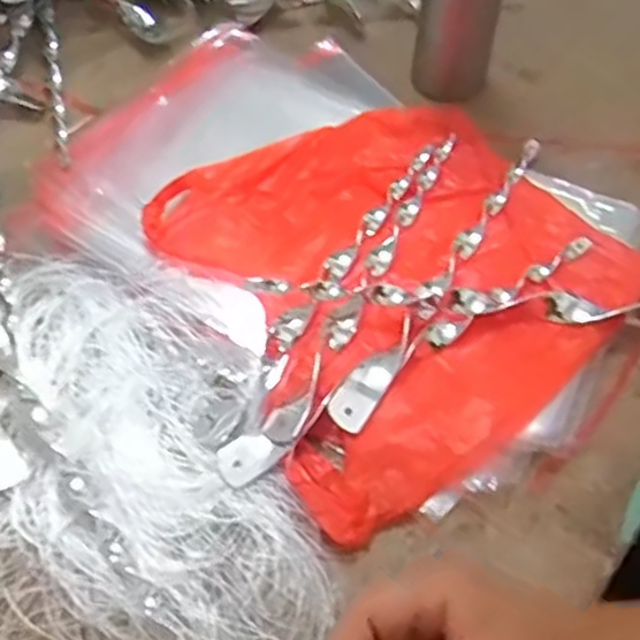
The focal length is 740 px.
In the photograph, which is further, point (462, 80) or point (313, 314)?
point (462, 80)

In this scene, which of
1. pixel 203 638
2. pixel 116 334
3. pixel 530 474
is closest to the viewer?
pixel 203 638

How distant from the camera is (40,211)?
1.822 ft

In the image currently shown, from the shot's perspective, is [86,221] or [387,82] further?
[387,82]

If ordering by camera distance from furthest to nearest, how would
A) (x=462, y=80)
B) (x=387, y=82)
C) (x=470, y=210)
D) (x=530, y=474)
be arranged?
(x=387, y=82)
(x=462, y=80)
(x=470, y=210)
(x=530, y=474)

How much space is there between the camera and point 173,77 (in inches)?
26.32

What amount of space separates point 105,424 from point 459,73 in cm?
40.2

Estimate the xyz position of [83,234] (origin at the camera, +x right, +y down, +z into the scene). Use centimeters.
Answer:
(-18.1, -6.5, 54.6)

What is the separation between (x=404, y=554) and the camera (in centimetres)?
42.6

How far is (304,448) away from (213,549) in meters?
0.08

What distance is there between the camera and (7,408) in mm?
471

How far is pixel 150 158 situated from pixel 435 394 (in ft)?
1.22

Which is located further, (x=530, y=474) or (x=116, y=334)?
(x=116, y=334)

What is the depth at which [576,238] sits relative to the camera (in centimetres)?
53.4

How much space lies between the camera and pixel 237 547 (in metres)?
0.42

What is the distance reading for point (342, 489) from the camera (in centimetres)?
43.0

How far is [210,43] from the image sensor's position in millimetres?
681

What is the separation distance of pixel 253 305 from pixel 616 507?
0.815 feet

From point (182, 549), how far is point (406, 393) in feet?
0.52

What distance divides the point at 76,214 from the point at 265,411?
0.23m

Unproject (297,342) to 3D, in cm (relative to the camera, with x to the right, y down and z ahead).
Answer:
(-1.5, 1.4, 48.8)

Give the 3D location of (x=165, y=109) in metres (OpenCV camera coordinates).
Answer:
(-0.145, -0.196, 0.661)

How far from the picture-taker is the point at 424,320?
493 mm
